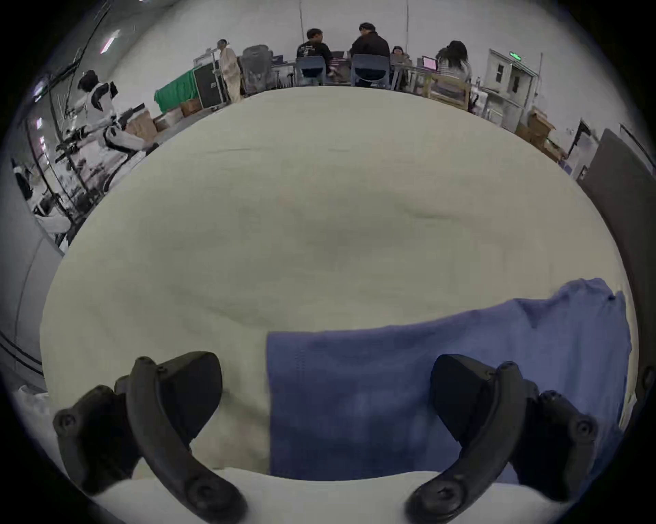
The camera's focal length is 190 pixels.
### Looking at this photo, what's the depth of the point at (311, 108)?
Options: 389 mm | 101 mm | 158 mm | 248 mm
389 mm

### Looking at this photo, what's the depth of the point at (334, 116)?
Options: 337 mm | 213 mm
337 mm

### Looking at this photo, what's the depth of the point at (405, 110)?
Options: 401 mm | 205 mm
401 mm

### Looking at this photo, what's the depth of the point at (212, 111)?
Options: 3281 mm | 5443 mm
3281 mm

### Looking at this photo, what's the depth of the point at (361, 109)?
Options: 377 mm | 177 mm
377 mm

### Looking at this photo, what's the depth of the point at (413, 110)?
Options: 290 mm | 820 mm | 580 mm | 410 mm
410 mm

